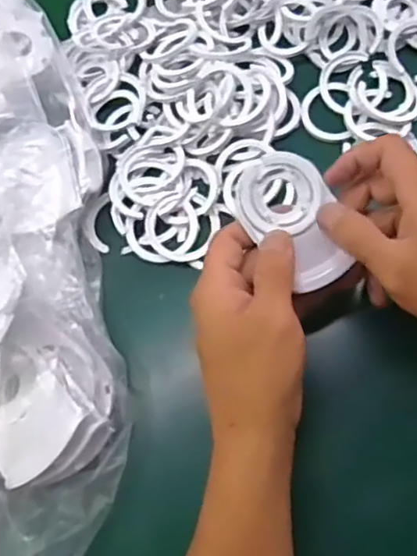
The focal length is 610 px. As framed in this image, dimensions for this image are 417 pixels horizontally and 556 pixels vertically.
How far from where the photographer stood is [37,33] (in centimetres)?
48.4

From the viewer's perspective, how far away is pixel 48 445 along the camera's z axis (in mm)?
380

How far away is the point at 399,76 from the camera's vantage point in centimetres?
43.9

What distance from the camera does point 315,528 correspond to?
372 mm

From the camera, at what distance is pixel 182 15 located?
0.490 m

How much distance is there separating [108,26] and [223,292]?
0.918ft

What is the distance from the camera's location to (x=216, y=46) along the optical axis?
46.2 cm

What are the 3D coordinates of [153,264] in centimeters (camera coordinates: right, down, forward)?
(-3.7, -1.1, 43.6)

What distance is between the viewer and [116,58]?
1.578 ft

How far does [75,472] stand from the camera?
391 millimetres

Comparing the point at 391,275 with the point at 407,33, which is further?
the point at 407,33

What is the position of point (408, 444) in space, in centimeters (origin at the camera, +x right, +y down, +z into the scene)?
(12.2, 10.2, 36.9)

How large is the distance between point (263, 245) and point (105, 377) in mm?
133

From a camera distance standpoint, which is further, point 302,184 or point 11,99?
point 11,99

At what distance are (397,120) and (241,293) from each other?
7.57 inches

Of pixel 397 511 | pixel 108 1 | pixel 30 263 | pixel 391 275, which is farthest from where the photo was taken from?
pixel 108 1

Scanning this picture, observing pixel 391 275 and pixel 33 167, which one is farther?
pixel 33 167

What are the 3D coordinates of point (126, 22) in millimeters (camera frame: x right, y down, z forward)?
(-67, -212, 497)

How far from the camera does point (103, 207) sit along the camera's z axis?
450mm

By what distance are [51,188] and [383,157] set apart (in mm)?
216

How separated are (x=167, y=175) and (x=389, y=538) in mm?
279

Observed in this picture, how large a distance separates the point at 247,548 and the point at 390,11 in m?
0.388

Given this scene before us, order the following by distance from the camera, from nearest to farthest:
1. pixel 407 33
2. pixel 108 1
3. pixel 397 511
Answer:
pixel 397 511 → pixel 407 33 → pixel 108 1
